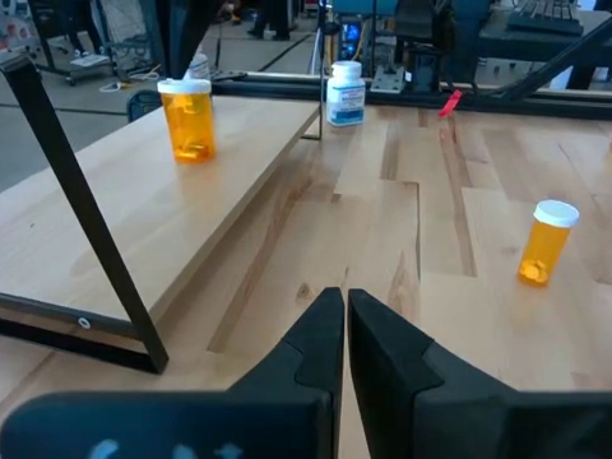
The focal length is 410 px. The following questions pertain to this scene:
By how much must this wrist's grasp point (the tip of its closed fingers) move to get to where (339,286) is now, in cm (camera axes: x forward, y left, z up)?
(25.1, -1.9, -3.0)

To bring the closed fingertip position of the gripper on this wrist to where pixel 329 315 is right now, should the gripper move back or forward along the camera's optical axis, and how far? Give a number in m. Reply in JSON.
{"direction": "back", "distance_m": 0.023}

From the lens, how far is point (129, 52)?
3474 mm

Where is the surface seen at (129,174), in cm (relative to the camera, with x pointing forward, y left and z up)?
(42.0, 18.0, 5.6)

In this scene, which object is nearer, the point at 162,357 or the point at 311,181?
the point at 162,357

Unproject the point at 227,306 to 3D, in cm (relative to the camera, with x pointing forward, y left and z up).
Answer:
(34.5, 6.5, -6.4)

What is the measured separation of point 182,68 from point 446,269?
0.293 meters

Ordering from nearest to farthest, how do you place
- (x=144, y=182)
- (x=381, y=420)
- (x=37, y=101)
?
(x=381, y=420)
(x=37, y=101)
(x=144, y=182)

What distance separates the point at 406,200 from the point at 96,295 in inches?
13.21

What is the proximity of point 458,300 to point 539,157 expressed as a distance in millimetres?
358

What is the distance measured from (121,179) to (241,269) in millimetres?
154

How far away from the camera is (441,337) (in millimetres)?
316

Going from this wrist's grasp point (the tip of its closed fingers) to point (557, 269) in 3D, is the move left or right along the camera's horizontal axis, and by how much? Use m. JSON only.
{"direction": "right", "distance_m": 0.221}

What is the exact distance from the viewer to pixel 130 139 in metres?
0.491

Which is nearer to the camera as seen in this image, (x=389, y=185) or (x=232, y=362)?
(x=232, y=362)

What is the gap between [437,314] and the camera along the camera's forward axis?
0.336 meters

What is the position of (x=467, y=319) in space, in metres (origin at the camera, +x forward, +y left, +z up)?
(0.332, -0.130, -0.073)

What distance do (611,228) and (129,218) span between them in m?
0.482

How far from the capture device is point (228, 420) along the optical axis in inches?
1.37

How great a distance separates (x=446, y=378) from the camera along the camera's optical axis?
61 mm

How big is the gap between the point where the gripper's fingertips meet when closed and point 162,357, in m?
0.218

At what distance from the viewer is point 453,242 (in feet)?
1.333

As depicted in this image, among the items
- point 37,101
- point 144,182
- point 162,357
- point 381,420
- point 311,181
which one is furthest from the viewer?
point 311,181

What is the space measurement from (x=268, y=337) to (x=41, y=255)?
18.4 centimetres

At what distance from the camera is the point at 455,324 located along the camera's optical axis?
1.077 feet

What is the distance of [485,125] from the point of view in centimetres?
70.1

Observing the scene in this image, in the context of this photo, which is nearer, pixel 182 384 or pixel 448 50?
pixel 182 384
